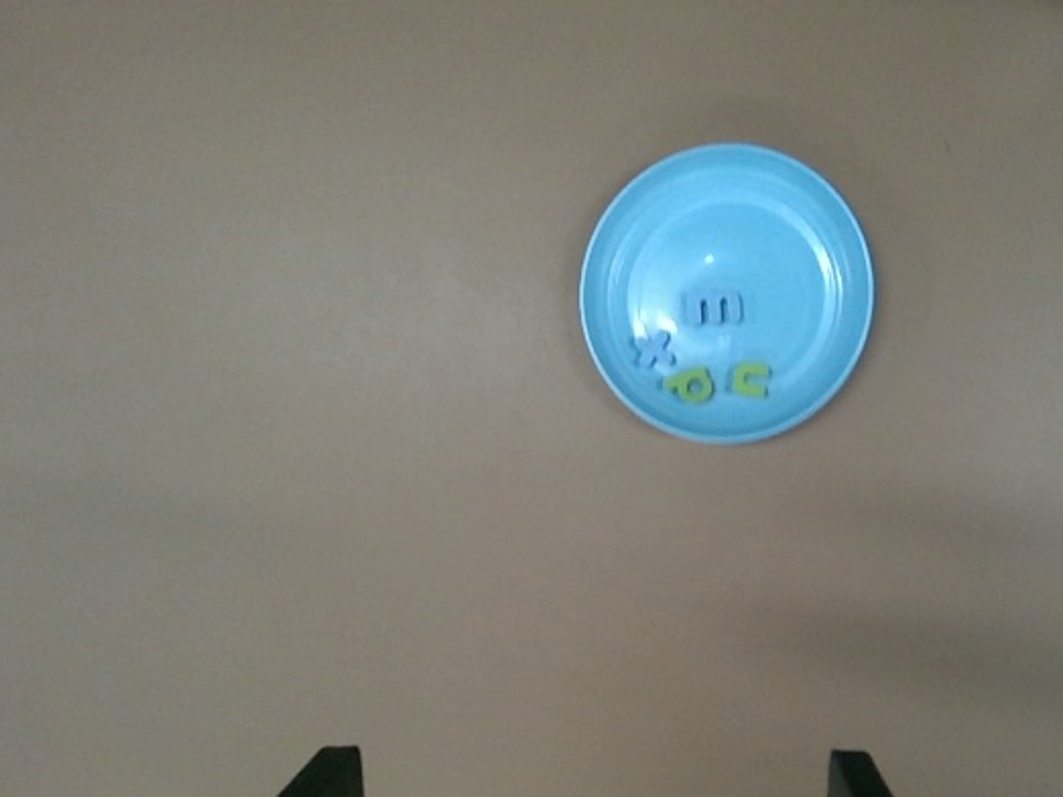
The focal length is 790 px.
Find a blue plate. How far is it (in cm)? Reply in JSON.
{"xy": [726, 285], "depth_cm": 55.6}
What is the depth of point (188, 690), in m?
0.626
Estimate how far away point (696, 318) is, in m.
0.558
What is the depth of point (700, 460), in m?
0.575
